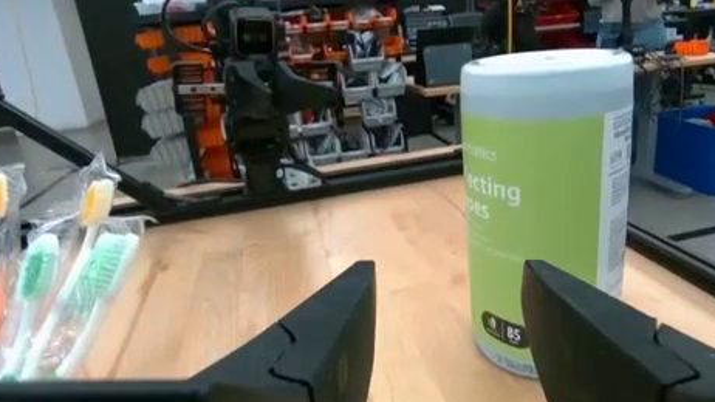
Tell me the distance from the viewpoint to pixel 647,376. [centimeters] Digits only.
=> 6
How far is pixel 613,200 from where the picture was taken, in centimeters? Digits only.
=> 29
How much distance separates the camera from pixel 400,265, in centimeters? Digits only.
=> 52
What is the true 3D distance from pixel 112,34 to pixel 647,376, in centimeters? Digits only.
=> 400
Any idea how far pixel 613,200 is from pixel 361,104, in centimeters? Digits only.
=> 206
